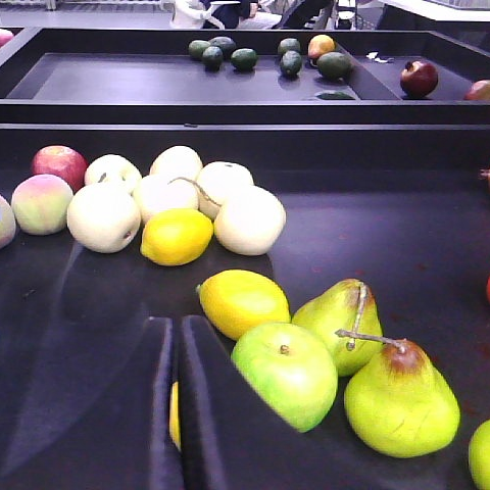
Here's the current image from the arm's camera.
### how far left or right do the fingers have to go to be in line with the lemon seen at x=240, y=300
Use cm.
6.3 right

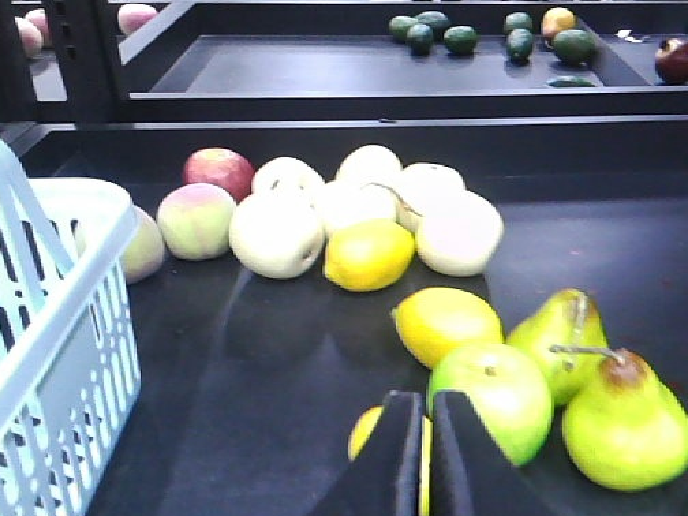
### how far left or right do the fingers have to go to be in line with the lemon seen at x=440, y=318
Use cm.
1.6 right

